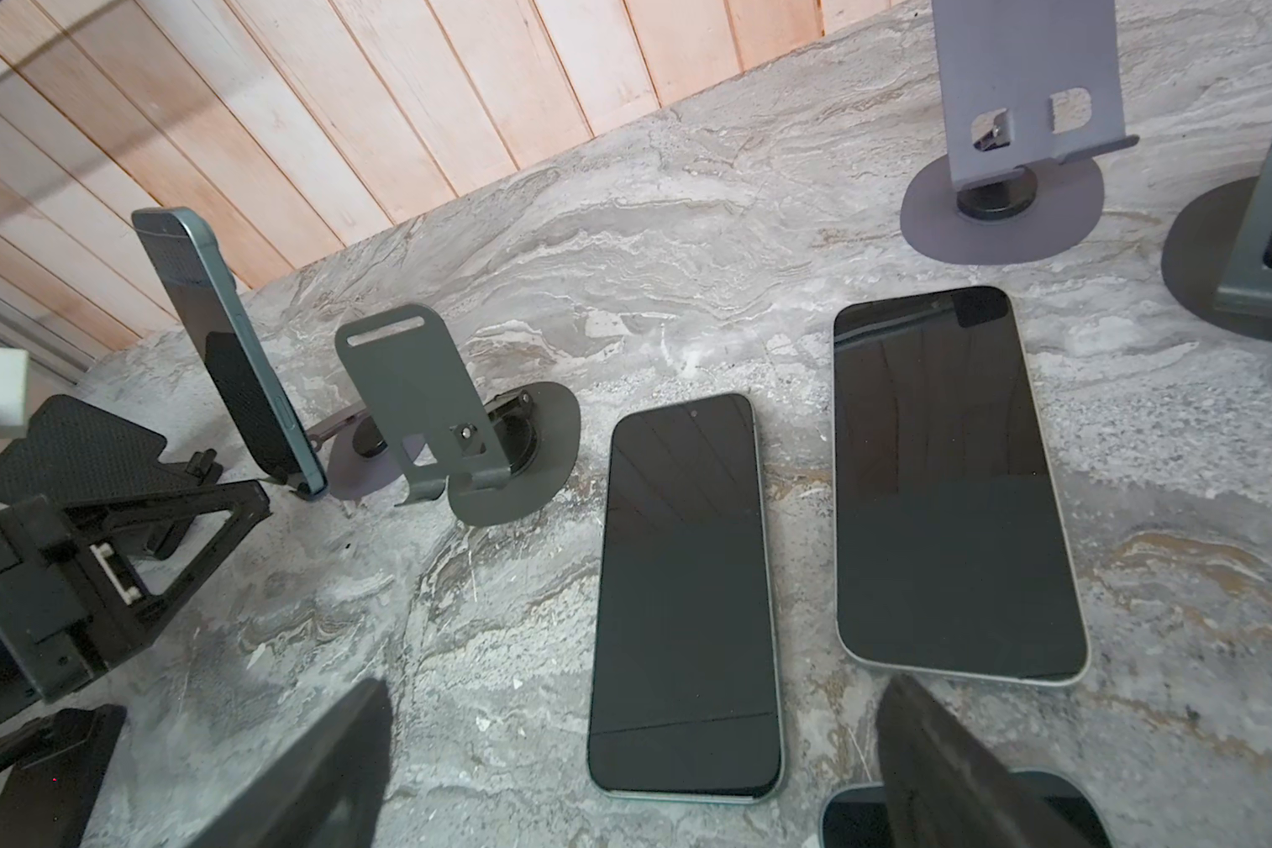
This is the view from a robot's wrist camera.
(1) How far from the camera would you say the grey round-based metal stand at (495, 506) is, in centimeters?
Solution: It's roughly 29.3 cm from the lens.
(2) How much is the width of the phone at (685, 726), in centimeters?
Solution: Just about 7.0 cm.
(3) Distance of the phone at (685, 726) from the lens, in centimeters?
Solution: The phone at (685, 726) sits about 19.5 cm away.
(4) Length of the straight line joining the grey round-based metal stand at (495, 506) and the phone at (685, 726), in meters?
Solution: The distance is about 0.143 m.
